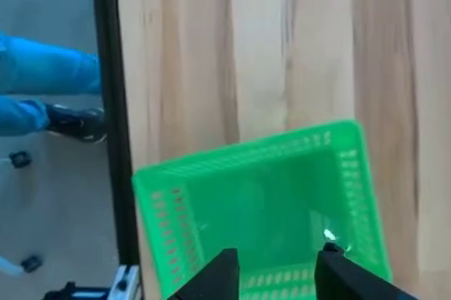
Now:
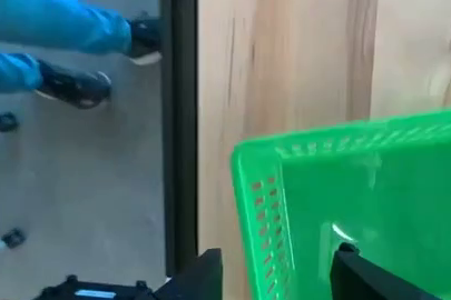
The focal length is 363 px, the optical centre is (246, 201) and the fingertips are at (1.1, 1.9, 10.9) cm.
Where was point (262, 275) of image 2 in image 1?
[166, 268]
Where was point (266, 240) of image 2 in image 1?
[170, 240]
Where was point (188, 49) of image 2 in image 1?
[122, 106]
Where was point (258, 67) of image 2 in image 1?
[166, 115]
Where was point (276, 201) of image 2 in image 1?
[183, 213]
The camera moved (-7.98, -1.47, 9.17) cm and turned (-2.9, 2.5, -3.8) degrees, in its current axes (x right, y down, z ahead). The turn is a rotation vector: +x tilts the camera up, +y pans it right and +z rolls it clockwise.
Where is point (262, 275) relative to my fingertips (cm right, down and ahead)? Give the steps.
Match in image 1: (166, 268)
Lens distortion: small
Without the rotation = (166, 268) rotated by (2.9, -2.5, 3.8) degrees = (146, 244)
Shift in x = 146 - 262 = -116 px
Pixels from centre = 146 - 246 = -100 px
Depth = (focal length × move right - pixels from centre × move ahead) / shift = (363 × (-7.98) - (-100) × 9.17) / (-116) = (-2896.74 - (-917)) / (-116) = -1979.74 / (-116) = 17.1 cm
Right of the camera = (x - centre x) × depth / focal length = (262 - 246) × 17.1 / 363 = 0.8 cm
Down from the camera = (y - centre y) × depth / focal length = (275 - 201) × 17.1 / 363 = 3.5 cm
From the fingertips = (right, down, depth) - fingertips = (0.8, 3.5, 17.1) - (1.1, 1.9, 10.9) = (-0.3, 1.6, 6.2) cm
Is that point where the fingertips would close? no
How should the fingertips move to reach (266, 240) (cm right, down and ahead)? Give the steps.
Match in image 1: (170, 240)
Lens distortion: small
Without the rotation = (170, 240) rotated by (2.9, -2.5, 3.8) degrees = (152, 216)
Shift in x = 152 - 266 = -114 px
Pixels from centre = 152 - 246 = -94 px
Depth = (focal length × move right - pixels from centre × move ahead) / shift = (363 × (-7.98) - (-94) × 9.17) / (-114) = (-2896.74 - (-861.98)) / (-114) = -2034.76 / (-114) = 17.8 cm
Right of the camera = (x - centre x) × depth / focal length = (266 - 246) × 17.8 / 363 = 1.0 cm
Down from the camera = (y - centre y) × depth / focal length = (240 - 201) × 17.8 / 363 = 1.9 cm
From the fingertips = (right, down, depth) - fingertips = (1.0, 1.9, 17.8) - (1.1, 1.9, 10.9) = (-0.1, 0.0, 6.9) cm
Is that point where the fingertips would close? no
